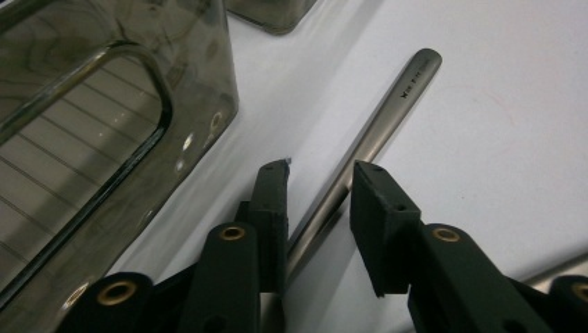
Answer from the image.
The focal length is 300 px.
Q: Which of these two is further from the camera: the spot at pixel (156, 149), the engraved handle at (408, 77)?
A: engraved handle at (408, 77)
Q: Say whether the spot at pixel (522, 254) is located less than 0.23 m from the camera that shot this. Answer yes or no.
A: yes
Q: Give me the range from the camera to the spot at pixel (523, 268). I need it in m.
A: 0.108
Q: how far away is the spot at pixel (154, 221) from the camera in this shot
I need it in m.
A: 0.109
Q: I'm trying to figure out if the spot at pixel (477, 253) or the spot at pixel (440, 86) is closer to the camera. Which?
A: spot at pixel (477, 253)
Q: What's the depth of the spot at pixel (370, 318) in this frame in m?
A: 0.099
